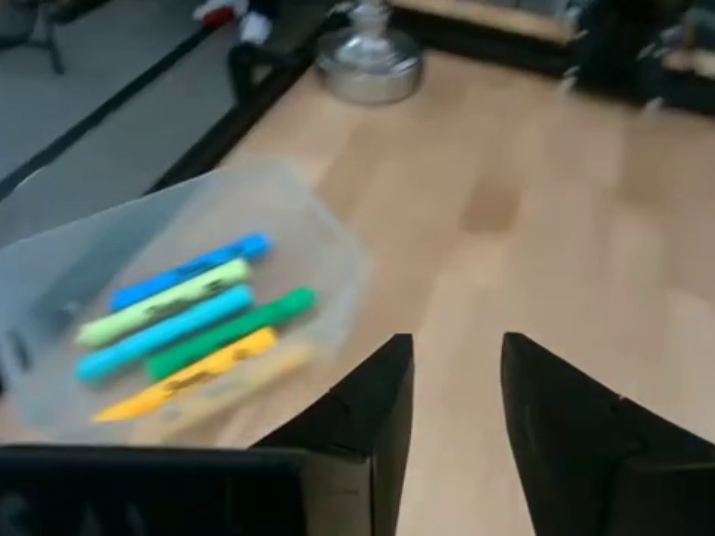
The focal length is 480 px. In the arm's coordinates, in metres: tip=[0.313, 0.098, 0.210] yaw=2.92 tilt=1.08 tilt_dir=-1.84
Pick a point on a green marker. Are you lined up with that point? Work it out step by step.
Green marker: at (282, 310)
Where the gripper would land if lowered straight down: below the picture
Gap right in the picture: about -0.083 m
Gap up in the picture: about 0.155 m
Picture right, in the arm's axes = (cos(yaw), sin(yaw)) = (cos(2.92), sin(2.92)) = (-0.976, 0.220)
Picture up, in the arm's axes = (-sin(yaw), cos(yaw)) = (-0.220, -0.976)
Move = gap right * picture right + gap up * picture up = -0.083 * (-0.976, 0.220) + 0.155 * (-0.220, -0.976) = (0.047, -0.170) m
New position = tip + move = (0.313, 0.098) + (0.047, -0.170) = (0.360, -0.072) m
Distance to move = sqrt(0.047^2 + (-0.170)^2) = 0.176 m
Lined up (within 0.02 m)? 0.176 >= 0.02, so no
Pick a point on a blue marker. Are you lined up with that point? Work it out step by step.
Blue marker: at (255, 244)
Where the gripper would land if lowered straight down: below the picture
Gap right in the picture: about -0.114 m
Gap up in the picture: about 0.215 m
Picture right, in the arm's axes = (cos(yaw), sin(yaw)) = (cos(2.92), sin(2.92)) = (-0.976, 0.220)
Picture up, in the arm's axes = (-sin(yaw), cos(yaw)) = (-0.220, -0.976)
Move = gap right * picture right + gap up * picture up = -0.114 * (-0.976, 0.220) + 0.215 * (-0.220, -0.976) = (0.064, -0.235) m
New position = tip + move = (0.313, 0.098) + (0.064, -0.235) = (0.377, -0.137) m
Distance to move = sqrt(0.064^2 + (-0.235)^2) = 0.244 m
Lined up (within 0.02 m)? 0.244 >= 0.02, so no
